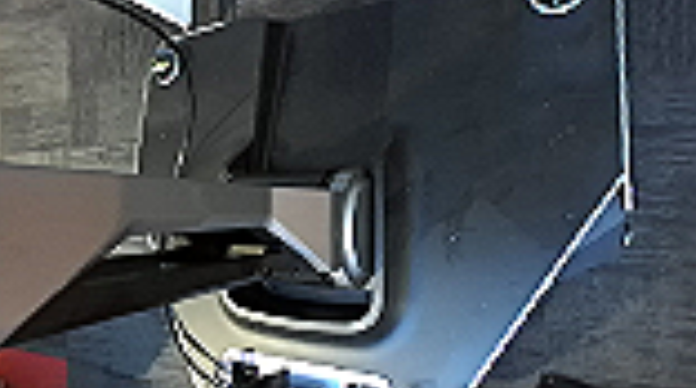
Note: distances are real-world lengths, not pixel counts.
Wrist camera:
Input: how far is it the spot at (x=189, y=274) to the spot at (x=519, y=243)
Answer in a sentence.
Output: A string stretched from the spot at (x=189, y=274) to the spot at (x=519, y=243) would measure 30.0 centimeters.
Input: I'm trying to figure out how much farther back the spot at (x=162, y=82) is than the spot at (x=519, y=243). Any idea? Answer in a sentence.
Output: Along the optical axis, the spot at (x=162, y=82) is offset behind the spot at (x=519, y=243) by 23.3 centimeters.
Input: Let me know the depth of the spot at (x=658, y=220). Answer in a sentence.
Output: The distance from the camera to the spot at (x=658, y=220) comes out to 58.5 centimeters.
Input: Find which of the spot at (x=189, y=274) and the spot at (x=555, y=15) lies farther from the camera. Answer in a sentence.
Output: Of the spot at (x=189, y=274) and the spot at (x=555, y=15), the more distant from the viewpoint is the spot at (x=555, y=15).
Input: Does the spot at (x=497, y=86) lie farther from the camera than the spot at (x=51, y=82)? Return a boolean.
Output: false
Input: Measure how far the spot at (x=555, y=15) and the spot at (x=497, y=86) are from each other. Answer in a sentence.
Output: The direct distance between the spot at (x=555, y=15) and the spot at (x=497, y=86) works out to 8.8 centimeters.
